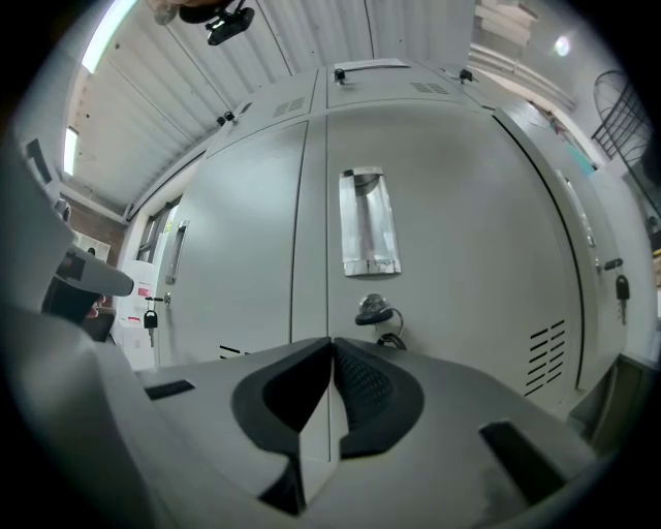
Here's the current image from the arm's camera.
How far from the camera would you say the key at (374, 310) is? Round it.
10 centimetres

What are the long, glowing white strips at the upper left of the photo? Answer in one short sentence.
They are ceiling lights.

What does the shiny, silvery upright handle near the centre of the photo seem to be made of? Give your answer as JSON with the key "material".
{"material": "metal"}

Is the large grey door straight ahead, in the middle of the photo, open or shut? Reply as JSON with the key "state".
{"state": "shut"}

